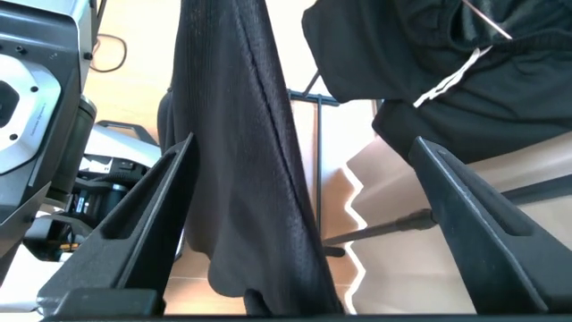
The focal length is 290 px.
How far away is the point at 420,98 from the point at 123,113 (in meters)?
1.18

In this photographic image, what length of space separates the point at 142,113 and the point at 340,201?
38.79 inches

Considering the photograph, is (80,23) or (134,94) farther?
(134,94)

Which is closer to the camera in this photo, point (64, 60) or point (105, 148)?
point (64, 60)

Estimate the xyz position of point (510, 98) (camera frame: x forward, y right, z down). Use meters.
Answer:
(0.456, 0.357, -0.098)

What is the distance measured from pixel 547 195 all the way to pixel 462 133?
29.4cm

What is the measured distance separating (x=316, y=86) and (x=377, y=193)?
2.197 ft

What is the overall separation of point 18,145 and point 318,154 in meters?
1.20

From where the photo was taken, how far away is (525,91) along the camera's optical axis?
0.44m

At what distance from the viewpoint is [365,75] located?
656 mm

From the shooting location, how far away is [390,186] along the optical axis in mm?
1112

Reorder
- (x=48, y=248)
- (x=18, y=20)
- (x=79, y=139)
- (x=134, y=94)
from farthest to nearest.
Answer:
(x=134, y=94) → (x=48, y=248) → (x=79, y=139) → (x=18, y=20)

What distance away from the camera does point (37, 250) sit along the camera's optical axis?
88.6cm

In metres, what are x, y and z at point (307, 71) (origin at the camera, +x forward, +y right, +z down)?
(1.611, 0.119, -0.498)

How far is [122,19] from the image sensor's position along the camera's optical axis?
133.9cm

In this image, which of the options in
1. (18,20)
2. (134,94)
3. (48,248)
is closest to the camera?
(18,20)

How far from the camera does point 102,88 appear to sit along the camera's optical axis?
124.1 cm

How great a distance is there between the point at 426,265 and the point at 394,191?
0.29 m

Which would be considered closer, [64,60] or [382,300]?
[64,60]

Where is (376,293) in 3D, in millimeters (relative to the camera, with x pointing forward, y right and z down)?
(1143, 362, 528)

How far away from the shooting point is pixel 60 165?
42.0 centimetres

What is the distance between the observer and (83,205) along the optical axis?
0.86 meters

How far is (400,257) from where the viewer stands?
40.59 inches
